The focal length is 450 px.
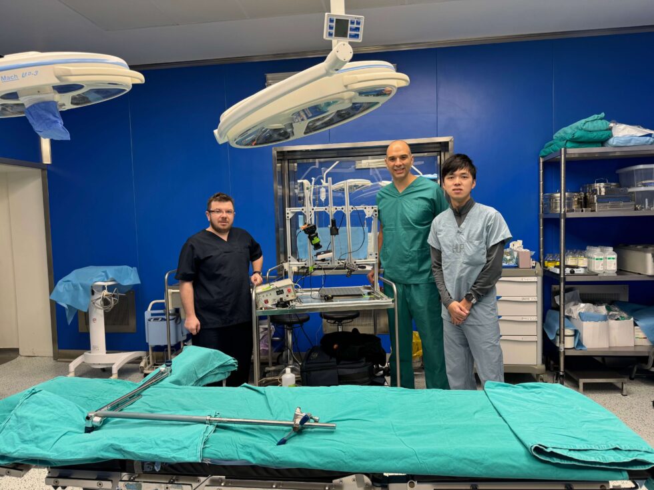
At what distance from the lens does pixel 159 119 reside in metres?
4.24

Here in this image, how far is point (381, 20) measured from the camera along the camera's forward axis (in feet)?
11.3

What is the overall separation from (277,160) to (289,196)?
0.36m

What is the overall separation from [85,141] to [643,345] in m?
5.21

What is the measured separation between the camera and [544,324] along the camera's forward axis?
3.82 metres

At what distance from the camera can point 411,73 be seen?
3955 millimetres

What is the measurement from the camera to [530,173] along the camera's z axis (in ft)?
12.8

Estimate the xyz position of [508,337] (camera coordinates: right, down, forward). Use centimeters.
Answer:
(143, 73, 353)

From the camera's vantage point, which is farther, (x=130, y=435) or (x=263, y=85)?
(x=263, y=85)

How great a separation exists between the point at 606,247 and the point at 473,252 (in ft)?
6.12

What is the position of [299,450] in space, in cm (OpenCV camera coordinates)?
(-8, 61, 133)

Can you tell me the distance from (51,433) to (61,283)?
2.78m

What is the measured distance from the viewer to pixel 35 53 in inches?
49.4

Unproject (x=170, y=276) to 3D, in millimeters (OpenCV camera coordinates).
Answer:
(-1510, 303, 4309)

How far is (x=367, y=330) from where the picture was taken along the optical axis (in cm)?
423

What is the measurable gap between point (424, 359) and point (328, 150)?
2.16 metres

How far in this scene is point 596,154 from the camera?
11.2ft

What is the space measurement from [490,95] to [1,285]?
5.31m

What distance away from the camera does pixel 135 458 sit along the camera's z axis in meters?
1.34

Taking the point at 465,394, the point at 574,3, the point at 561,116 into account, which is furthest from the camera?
the point at 561,116

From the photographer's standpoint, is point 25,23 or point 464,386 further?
point 25,23

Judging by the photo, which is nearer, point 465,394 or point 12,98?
point 12,98

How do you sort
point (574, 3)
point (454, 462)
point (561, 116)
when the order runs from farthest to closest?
point (561, 116) > point (574, 3) > point (454, 462)
